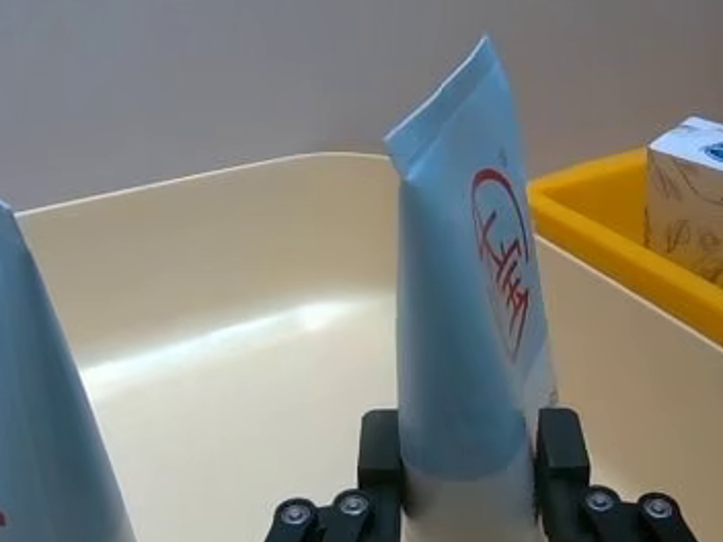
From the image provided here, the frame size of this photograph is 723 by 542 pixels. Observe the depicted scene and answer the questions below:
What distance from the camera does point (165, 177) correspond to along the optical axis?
361 mm

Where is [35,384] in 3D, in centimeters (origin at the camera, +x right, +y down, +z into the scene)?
(-4.5, 1.6, 11.8)

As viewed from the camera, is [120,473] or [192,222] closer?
[120,473]

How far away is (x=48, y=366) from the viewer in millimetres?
117

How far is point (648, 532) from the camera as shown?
0.484ft

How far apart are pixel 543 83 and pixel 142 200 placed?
21.9 cm

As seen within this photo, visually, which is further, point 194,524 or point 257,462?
point 257,462

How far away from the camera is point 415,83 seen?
39.6 cm

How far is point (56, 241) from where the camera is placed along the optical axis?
0.342 meters

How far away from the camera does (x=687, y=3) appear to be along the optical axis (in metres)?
0.455

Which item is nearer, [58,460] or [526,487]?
[58,460]

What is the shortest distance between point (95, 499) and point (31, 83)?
0.759 ft

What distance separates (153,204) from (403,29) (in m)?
0.140

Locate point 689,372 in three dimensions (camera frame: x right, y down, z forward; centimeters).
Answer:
(10.2, 3.2, 24.1)

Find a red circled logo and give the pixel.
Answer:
(506, 263)

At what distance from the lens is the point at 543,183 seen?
1.190ft

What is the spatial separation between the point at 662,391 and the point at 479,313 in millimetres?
136

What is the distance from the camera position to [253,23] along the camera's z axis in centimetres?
34.9
